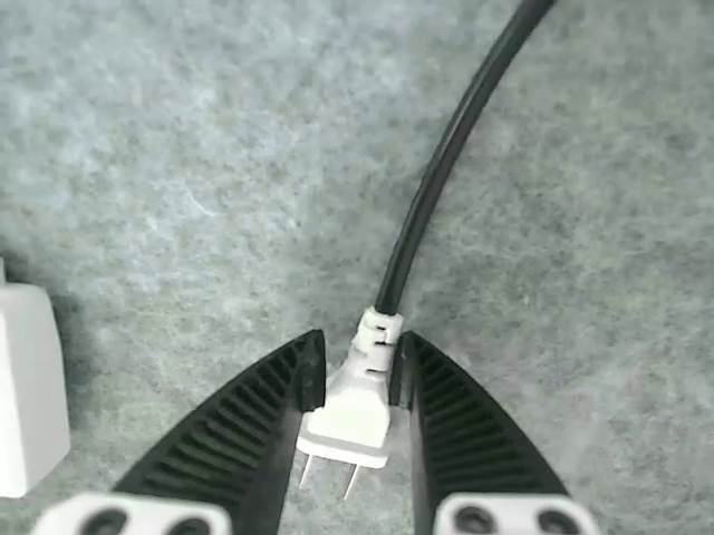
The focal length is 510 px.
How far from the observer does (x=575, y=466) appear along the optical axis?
14.7 cm

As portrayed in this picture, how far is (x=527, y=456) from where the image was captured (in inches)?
3.44

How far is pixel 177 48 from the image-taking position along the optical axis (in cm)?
11.8

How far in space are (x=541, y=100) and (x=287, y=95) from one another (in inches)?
2.29

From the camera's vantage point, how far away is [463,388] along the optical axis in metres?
0.106

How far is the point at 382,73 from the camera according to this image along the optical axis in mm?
117

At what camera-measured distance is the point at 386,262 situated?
133mm

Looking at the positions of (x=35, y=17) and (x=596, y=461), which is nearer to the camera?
(x=35, y=17)

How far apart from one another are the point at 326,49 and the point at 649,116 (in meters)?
0.074

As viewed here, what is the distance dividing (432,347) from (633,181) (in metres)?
0.061

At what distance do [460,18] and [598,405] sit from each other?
0.107 meters

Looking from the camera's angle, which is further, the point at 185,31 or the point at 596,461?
the point at 596,461

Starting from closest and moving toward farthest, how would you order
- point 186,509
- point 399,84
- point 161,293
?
point 186,509 < point 399,84 < point 161,293

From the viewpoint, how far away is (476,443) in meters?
0.091

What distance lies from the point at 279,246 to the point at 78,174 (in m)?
0.054

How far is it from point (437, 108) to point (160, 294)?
0.089 metres

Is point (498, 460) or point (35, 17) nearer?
point (498, 460)

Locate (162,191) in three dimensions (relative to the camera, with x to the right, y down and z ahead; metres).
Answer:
(-0.049, -0.019, 0.130)

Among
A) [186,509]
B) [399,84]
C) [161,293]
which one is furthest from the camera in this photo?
[161,293]

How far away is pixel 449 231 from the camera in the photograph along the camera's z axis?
0.416 feet

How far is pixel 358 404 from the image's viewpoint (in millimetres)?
131

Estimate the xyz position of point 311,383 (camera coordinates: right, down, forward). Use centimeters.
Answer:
(-0.9, 2.8, 11.7)

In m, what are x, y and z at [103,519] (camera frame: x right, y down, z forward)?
(-0.035, 0.036, 0.071)
